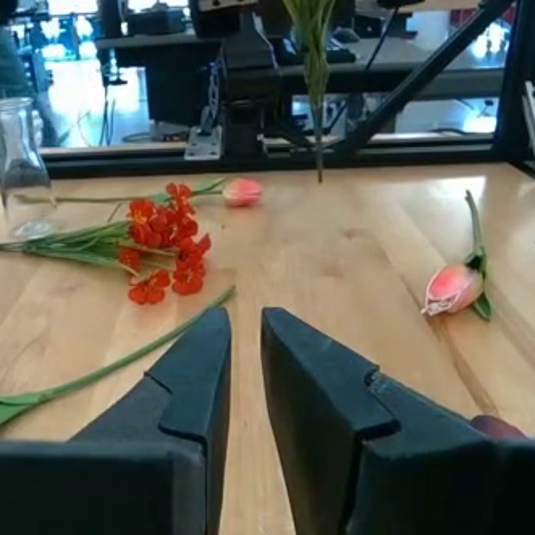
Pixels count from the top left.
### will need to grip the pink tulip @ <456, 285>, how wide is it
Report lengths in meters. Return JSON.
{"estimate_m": 0.040}

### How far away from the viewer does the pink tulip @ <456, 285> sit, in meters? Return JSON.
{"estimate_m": 0.384}

